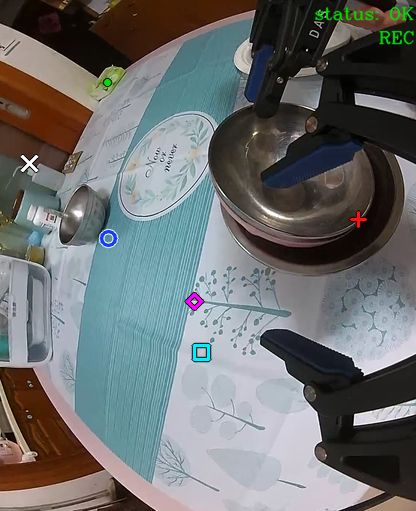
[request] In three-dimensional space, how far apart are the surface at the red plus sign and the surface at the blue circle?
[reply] Looks like 35.4 centimetres.
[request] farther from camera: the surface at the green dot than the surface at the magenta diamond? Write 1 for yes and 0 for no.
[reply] 1
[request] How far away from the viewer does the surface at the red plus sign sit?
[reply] Looks like 11.8 centimetres.
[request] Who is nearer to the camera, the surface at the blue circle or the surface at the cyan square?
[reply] The surface at the cyan square.
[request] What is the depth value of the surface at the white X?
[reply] I'd say 55.2 centimetres.
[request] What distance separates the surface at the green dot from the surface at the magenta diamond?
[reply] Close to 85.0 centimetres.
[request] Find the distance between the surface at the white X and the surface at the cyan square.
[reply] roughly 79.4 centimetres
